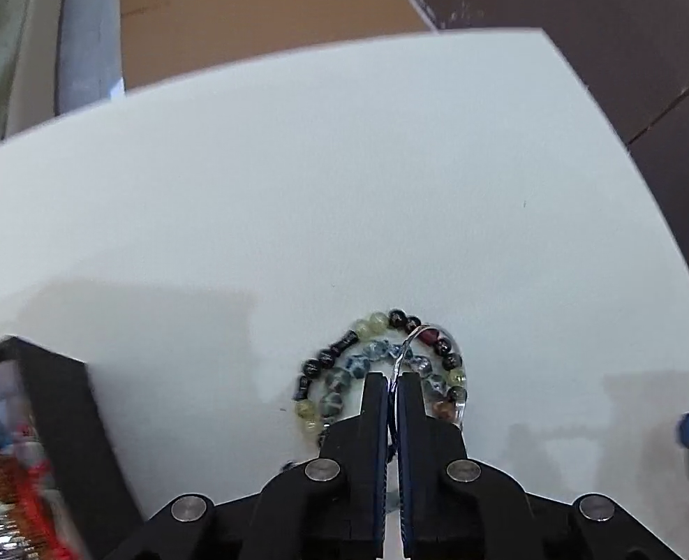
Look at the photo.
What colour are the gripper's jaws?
The gripper's jaws are black.
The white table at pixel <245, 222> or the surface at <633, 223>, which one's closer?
The white table at pixel <245, 222>.
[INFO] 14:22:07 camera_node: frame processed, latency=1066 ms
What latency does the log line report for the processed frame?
The log line reports a latency of 1066 ms.
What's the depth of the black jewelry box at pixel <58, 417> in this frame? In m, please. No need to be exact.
About 0.11 m.
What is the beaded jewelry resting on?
A white table
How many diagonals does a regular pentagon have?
A regular pentagon has five diagonals.
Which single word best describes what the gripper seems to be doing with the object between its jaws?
Grasping
